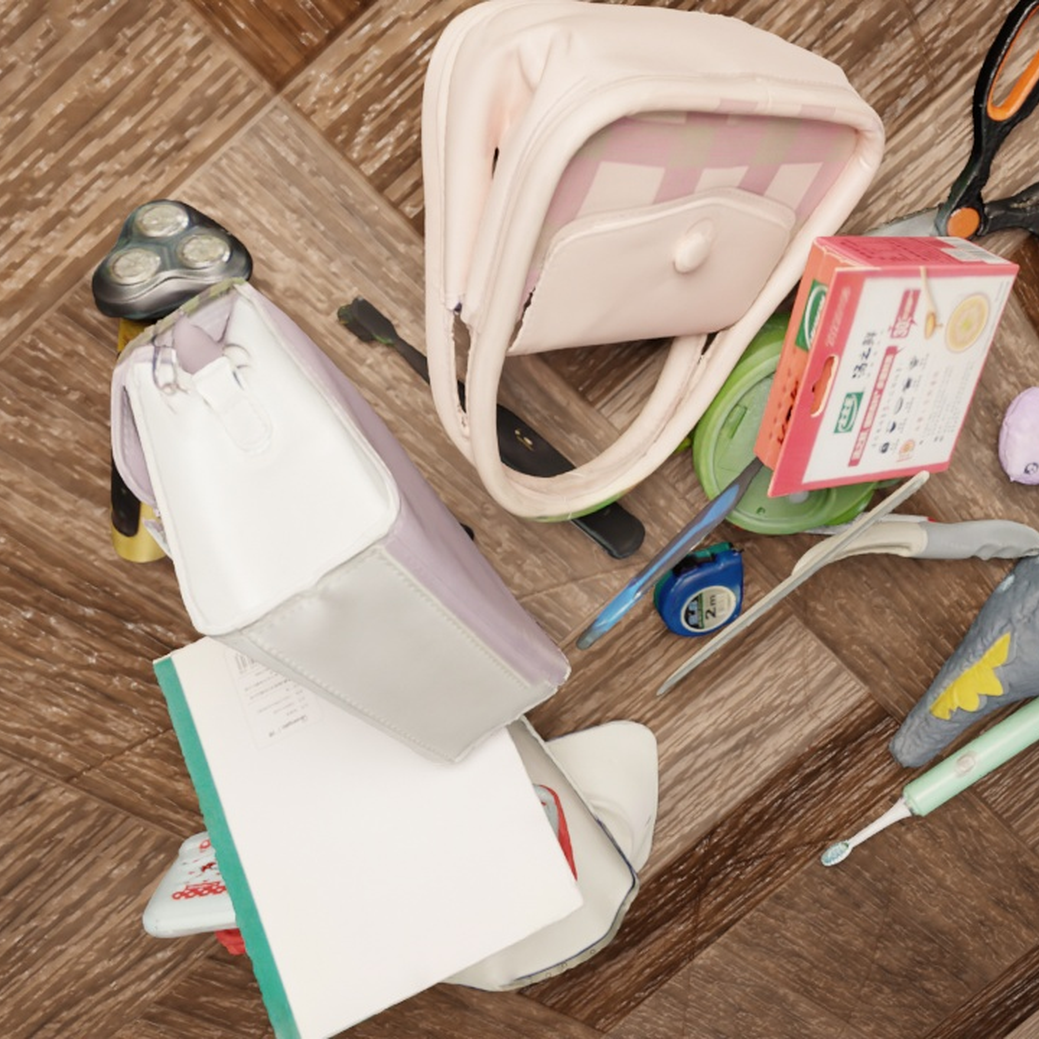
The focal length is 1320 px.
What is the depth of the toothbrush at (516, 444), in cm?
66.7
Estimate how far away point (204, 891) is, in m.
0.638
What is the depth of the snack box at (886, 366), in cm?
62.6
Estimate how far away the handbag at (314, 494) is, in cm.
56.3
